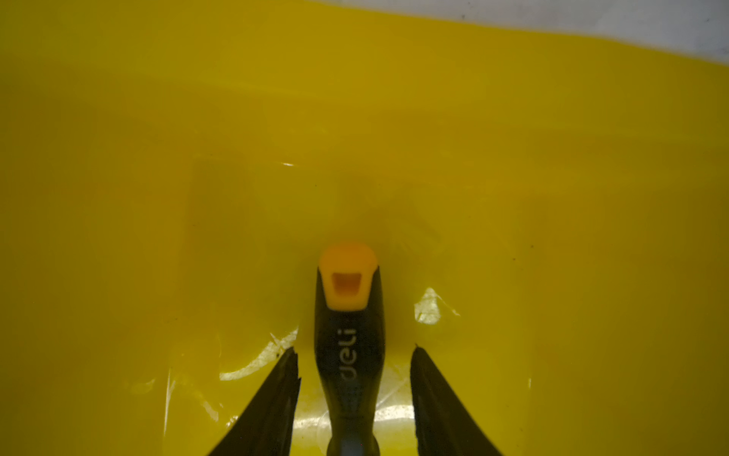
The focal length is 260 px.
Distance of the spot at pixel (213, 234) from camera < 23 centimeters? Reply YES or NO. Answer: YES.
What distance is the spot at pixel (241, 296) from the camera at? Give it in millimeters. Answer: Approx. 110 millimeters.
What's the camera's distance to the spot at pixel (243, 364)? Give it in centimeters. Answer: Approx. 11.2 centimeters.
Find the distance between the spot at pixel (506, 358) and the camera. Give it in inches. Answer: Approx. 4.4 inches.
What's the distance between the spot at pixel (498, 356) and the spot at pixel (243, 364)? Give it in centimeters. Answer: Approx. 11.1 centimeters.
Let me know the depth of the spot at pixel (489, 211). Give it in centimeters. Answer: Approx. 10.6 centimeters.
